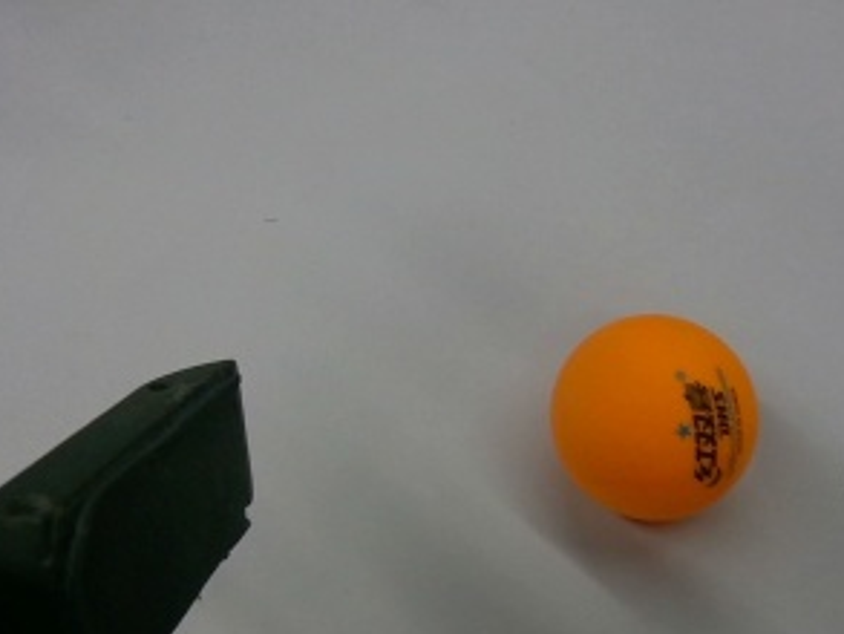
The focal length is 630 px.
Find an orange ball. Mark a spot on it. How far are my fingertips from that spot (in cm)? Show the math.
Where the fingertips would meet: pixel (546, 381), depth ≈ 11.2 cm
Orange ball: pixel (652, 393), depth ≈ 10.7 cm
Ahead = object depth − fingertip depth = 10.7 − 11.2 = -0.5 cm
Right of the fingertips ≈ 1.8 cm
Down from the fingertips ≈ 0.2 cm
Distance = √(ahead² + right² + down²) = √((-0.5)² + 1.8² + 0.2²) = 1.9 cm
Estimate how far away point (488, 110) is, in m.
0.194
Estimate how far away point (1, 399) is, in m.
0.145
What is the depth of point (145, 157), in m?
0.184
